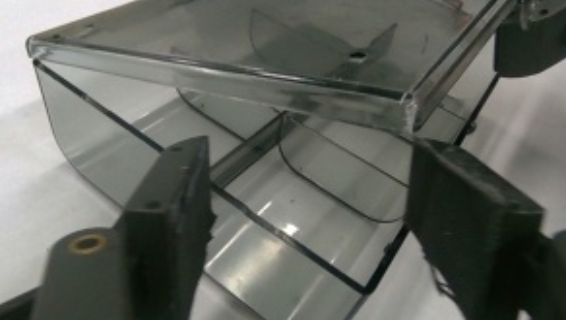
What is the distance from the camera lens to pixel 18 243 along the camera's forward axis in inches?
5.25

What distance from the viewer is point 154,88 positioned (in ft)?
0.656

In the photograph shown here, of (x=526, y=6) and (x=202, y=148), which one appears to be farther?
(x=526, y=6)

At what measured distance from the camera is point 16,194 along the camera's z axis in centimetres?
14.6

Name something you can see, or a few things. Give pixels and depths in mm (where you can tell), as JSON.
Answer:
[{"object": "smoky clear plastic box", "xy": [245, 192]}, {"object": "thin dividers", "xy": [245, 154], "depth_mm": 181}]

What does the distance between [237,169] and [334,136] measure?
0.174 feet

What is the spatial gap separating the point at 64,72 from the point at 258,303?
0.099m

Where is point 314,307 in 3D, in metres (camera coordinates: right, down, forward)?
(0.008, 0.039, 0.110)

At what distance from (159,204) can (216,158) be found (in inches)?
4.26

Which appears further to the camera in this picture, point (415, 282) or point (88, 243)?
point (415, 282)

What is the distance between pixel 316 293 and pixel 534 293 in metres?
0.052

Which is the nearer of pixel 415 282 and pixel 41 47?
pixel 41 47

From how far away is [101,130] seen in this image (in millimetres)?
127

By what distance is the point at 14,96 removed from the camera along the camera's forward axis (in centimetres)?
18.0

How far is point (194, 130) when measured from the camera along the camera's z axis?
0.608ft

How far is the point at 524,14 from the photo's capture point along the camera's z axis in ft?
0.442

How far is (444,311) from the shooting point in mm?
148

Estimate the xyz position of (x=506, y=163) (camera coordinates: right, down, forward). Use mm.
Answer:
(112, 2, 214)
